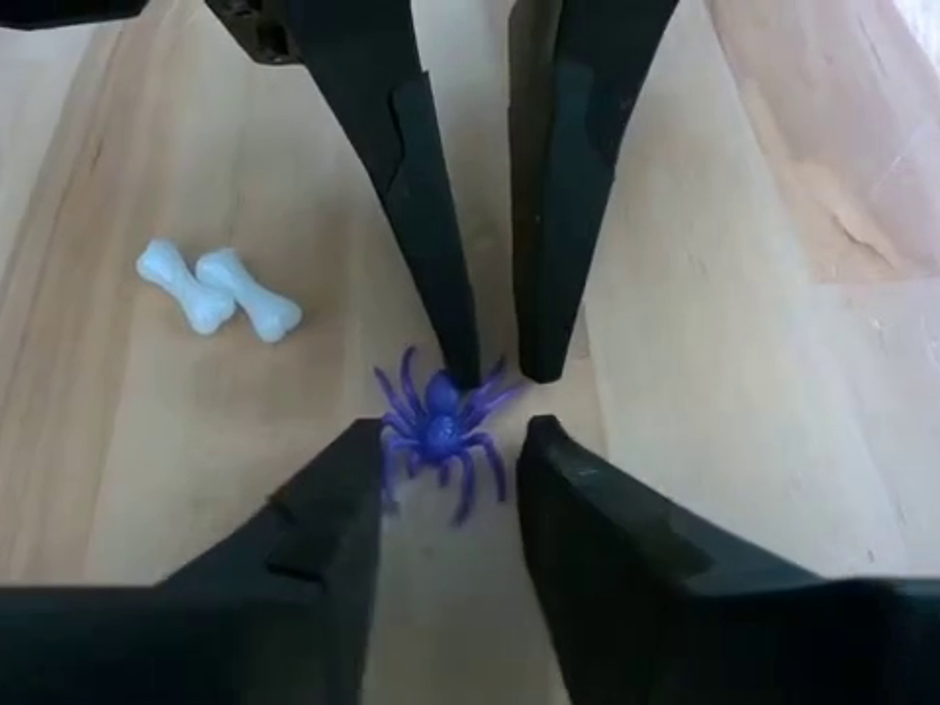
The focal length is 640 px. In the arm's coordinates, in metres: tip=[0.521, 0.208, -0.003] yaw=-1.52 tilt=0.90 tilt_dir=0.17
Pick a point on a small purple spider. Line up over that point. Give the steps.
Small purple spider: at (441, 420)
Spot straight below the gripper: (462, 460)
Offset right in the picture ~ -0.003 m
Offset up in the picture ~ 0.005 m
Picture right, in the arm's axes = (cos(yaw), sin(yaw)) = (cos(-1.52), sin(-1.52)) = (0.051, -0.999)
Picture up, in the arm's axes = (-sin(yaw), cos(yaw)) = (0.999, 0.051)
Move = offset right * picture right + offset up * picture up = -0.003 * (0.051, -0.999) + 0.005 * (0.999, 0.051) = (0.005, 0.003) m
New position = tip + move = (0.521, 0.208) + (0.005, 0.003) = (0.526, 0.211) m
Length of the move = sqrt(0.005**2 + 0.003**2) = 0.006 m
Lined up before the move (within 0.02 m)? 0.006 < 0.02, so yes
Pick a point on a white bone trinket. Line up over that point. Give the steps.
White bone trinket: at (218, 298)
Spot straight below the gripper: (462, 460)
Offset right in the picture ~ -0.043 m
Offset up in the picture ~ 0.029 m
Picture right, in the arm's axes = (cos(yaw), sin(yaw)) = (cos(-1.52), sin(-1.52)) = (0.051, -0.999)
Picture up, in the arm's axes = (-sin(yaw), cos(yaw)) = (0.999, 0.051)
Move = offset right * picture right + offset up * picture up = -0.043 * (0.051, -0.999) + 0.029 * (0.999, 0.051) = (0.027, 0.044) m
New position = tip + move = (0.521, 0.208) + (0.027, 0.044) = (0.548, 0.252) m
Length of the move = sqrt(0.027**2 + 0.044**2) = 0.052 m
Lined up before the move (within 0.02 m)? 0.052 >= 0.02, so no
